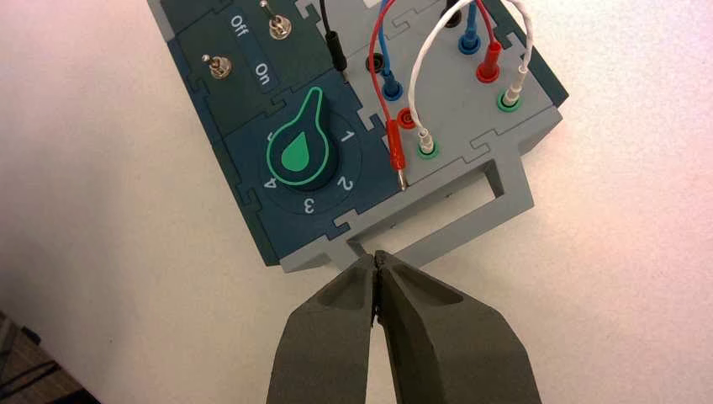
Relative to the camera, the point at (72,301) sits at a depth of 405 mm.
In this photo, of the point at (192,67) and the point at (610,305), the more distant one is the point at (192,67).
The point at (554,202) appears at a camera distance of 271 mm.
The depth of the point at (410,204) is 253 mm.
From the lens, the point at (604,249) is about 259 mm away.
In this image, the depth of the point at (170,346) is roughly 366 mm.
